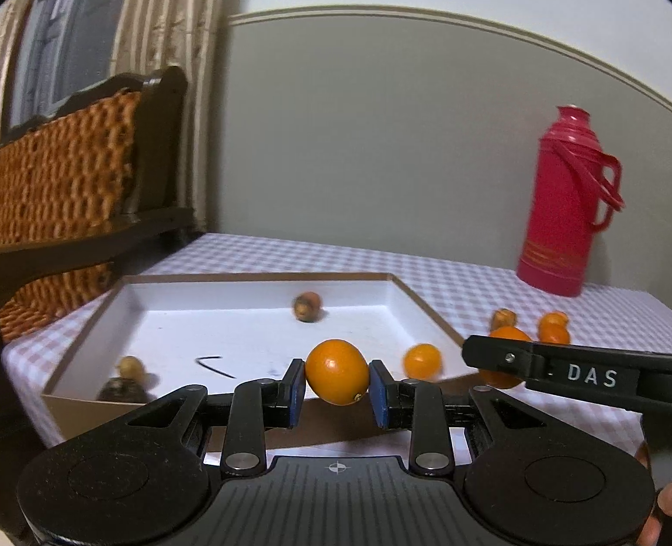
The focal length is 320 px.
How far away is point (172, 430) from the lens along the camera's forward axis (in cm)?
6.5

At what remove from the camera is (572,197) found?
454 millimetres

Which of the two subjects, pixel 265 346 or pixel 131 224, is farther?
pixel 131 224

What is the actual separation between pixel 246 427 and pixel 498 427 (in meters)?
0.064

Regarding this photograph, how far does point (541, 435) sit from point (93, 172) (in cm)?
78.6

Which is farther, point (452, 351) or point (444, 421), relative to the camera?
point (452, 351)

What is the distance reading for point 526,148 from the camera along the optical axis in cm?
57.0

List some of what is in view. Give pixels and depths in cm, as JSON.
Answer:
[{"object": "white tray", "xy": [393, 293], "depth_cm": 38.9}, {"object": "smooth orange citrus fruit", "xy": [336, 372], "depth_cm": 13.6}, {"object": "brown fruit", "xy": [307, 306], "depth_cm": 34.5}]

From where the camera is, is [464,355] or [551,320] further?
[551,320]

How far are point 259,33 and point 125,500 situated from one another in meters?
0.830

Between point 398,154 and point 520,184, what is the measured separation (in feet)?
0.889

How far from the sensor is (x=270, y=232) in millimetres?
732

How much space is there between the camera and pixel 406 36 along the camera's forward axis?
0.545 m

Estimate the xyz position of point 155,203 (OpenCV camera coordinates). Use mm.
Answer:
(-380, -150, 600)

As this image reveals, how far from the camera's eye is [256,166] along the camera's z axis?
692mm

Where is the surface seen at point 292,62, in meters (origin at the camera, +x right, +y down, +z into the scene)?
(-0.096, -0.469, 0.604)

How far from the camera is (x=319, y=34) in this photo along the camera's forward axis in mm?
575

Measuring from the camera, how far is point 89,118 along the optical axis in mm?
532
